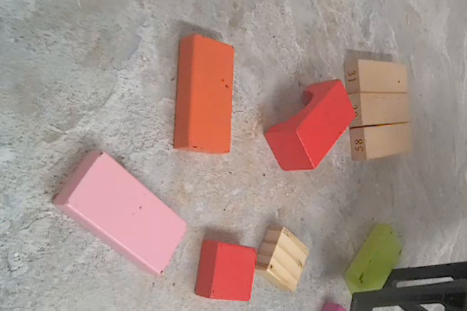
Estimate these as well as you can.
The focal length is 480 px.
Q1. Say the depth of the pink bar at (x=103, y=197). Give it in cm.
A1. 22.7

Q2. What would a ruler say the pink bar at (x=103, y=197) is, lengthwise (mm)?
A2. 62

